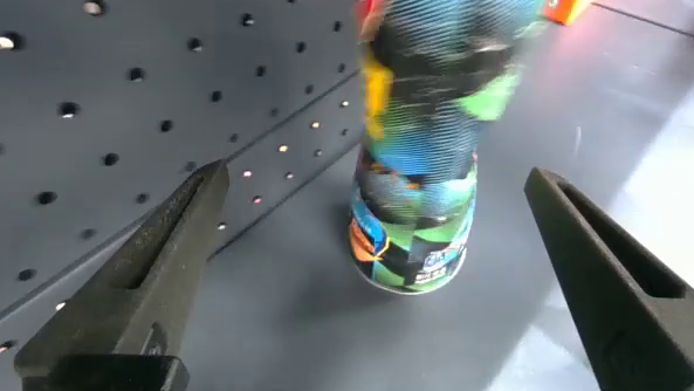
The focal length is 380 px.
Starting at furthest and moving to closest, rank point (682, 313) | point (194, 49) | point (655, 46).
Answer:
1. point (655, 46)
2. point (194, 49)
3. point (682, 313)

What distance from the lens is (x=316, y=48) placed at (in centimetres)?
18.3

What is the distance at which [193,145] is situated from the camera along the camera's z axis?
161 millimetres

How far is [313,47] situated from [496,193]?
0.488ft

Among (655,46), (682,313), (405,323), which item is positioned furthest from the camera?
(655,46)

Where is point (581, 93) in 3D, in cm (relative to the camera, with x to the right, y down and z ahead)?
(19.5, -8.5, 31.6)

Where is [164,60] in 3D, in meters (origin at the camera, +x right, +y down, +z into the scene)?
(-0.064, -0.047, 0.133)

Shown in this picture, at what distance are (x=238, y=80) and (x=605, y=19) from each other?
16.17 inches

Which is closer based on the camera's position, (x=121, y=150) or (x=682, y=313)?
(x=682, y=313)

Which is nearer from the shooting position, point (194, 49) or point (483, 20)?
point (483, 20)

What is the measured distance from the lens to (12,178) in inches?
4.61

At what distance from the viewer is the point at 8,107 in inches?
4.22

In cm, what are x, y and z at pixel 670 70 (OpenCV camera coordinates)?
(28.5, -11.0, 33.4)

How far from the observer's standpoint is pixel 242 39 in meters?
0.152

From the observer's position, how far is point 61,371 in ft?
0.204

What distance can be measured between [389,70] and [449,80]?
0.019 m

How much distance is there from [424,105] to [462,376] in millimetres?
130

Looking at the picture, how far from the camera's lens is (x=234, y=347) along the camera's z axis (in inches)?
7.25

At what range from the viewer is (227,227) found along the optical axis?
20.7 centimetres

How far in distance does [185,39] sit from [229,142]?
0.051 meters

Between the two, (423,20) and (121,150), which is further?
(121,150)

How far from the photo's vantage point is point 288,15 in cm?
16.1
